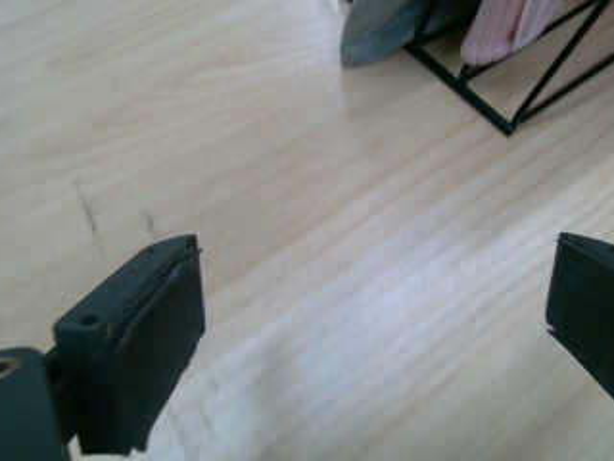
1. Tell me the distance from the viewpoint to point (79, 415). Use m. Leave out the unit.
0.065
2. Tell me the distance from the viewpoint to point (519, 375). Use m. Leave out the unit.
0.133
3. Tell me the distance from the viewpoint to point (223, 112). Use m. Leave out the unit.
0.195
